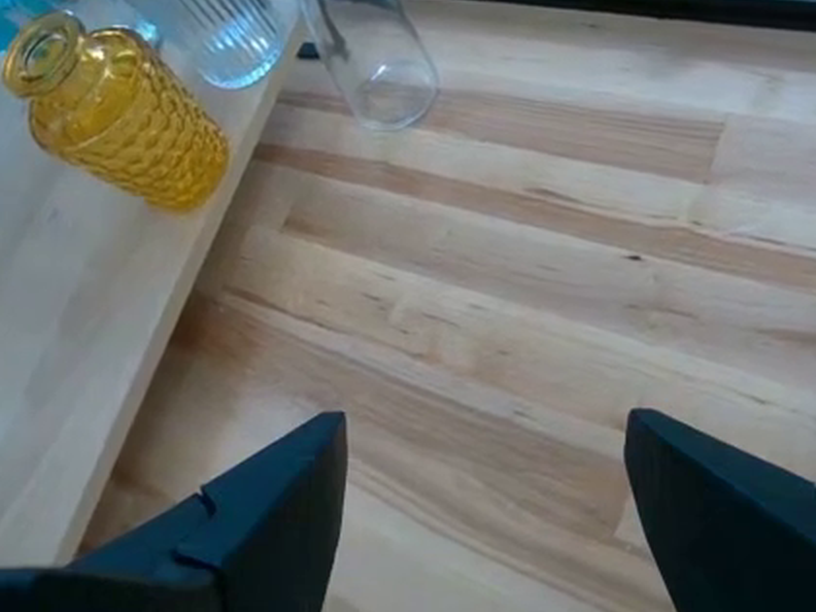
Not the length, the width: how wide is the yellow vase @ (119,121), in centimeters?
6.6

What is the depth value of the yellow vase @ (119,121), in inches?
11.6

